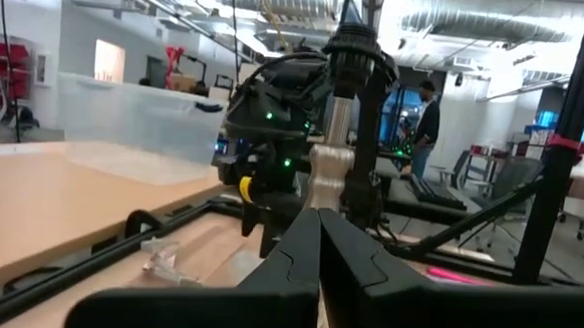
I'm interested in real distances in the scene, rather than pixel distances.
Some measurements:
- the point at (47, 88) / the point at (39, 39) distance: 80.6 centimeters
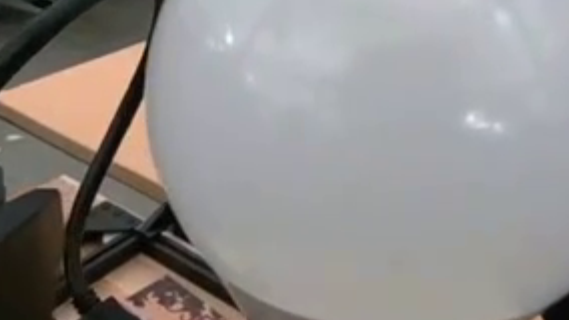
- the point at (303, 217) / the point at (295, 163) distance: 0.6 centimeters
